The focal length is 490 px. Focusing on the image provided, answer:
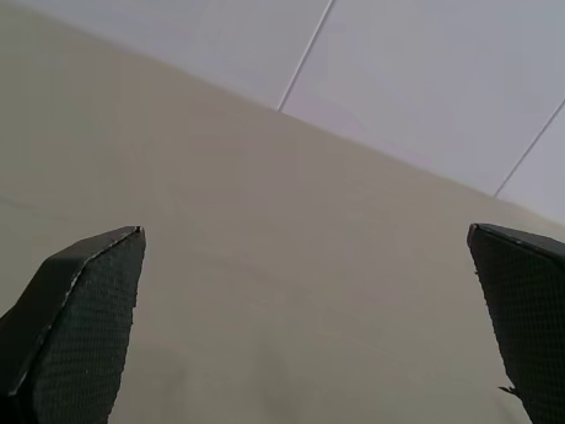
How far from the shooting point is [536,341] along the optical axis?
8.2 centimetres

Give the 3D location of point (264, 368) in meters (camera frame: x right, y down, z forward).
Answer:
(-0.008, 0.075, 0.236)

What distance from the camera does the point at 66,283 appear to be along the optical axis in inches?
2.77

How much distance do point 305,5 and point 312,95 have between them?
11.4cm

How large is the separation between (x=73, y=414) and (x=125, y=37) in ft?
1.85

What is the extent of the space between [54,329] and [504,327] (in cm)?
7.8

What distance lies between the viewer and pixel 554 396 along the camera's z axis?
0.08 metres

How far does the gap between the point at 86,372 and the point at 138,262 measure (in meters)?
0.03

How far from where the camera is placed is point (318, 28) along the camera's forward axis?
0.59 meters

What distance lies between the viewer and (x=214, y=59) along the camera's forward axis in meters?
0.59

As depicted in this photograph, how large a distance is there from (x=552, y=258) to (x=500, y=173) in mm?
768

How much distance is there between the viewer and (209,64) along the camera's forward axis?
1.937 ft

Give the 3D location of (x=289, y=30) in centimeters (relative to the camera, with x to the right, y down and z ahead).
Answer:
(0.9, -22.3, 58.5)

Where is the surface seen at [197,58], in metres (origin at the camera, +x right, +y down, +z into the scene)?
(-0.104, -0.189, 0.584)

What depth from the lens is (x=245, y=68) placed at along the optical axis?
601mm

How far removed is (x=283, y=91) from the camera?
0.63 meters

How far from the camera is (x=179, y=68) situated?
586 millimetres
